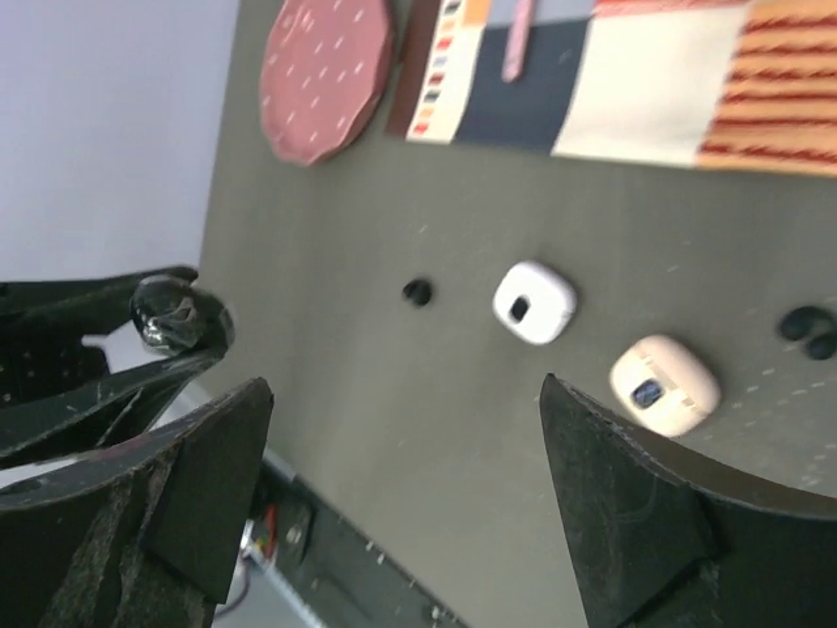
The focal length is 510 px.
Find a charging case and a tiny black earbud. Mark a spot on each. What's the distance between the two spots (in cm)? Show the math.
Charging case: pixel (532, 297), depth ≈ 33.5 cm
Tiny black earbud: pixel (801, 321), depth ≈ 24.8 cm
Gap across the image ≈ 11.3 cm
Depth gap = 33.5 - 24.8 = 8.7 cm
Straight-line distance = √(gap across the image² + depth gap²) = √(11.3² + 8.7²) = 14.3 cm
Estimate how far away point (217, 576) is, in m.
0.108
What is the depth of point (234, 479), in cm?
11.8
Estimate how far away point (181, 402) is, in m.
0.748
